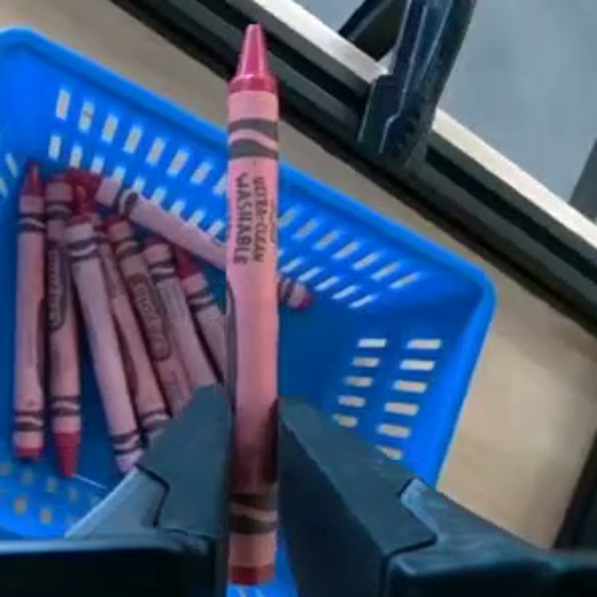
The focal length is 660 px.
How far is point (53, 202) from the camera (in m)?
0.201
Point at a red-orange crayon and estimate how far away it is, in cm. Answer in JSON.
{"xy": [255, 87], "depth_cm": 10.3}
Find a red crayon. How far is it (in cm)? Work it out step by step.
Location: (29, 279)
Edges: (28, 458), (30, 162)
Span in the image = sqrt((30 - 28)**2 + (458 - 162)**2) = 296 px
Actual span ~ 8.9 cm
Distance = focal length * actual span / span in the image = 660 * 8.9 / 296 = 19.8 cm
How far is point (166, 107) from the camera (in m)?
0.168
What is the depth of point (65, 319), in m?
0.200
